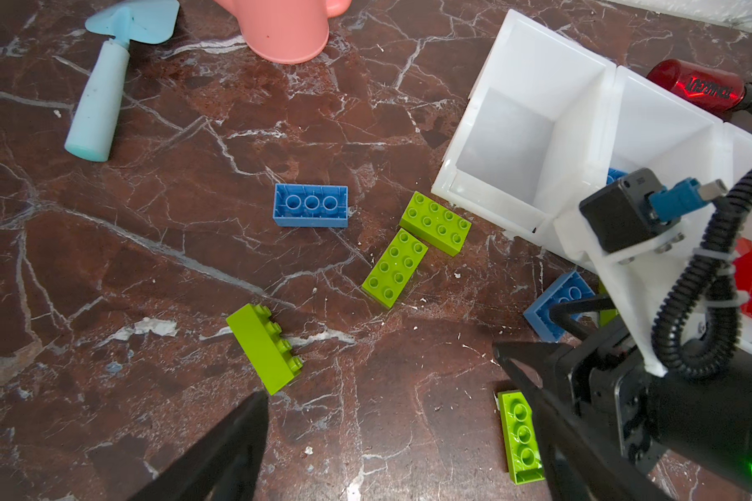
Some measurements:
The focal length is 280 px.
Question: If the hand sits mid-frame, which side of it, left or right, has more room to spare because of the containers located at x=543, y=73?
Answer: Left.

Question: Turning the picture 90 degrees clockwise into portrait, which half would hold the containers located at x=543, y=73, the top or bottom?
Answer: Bottom.

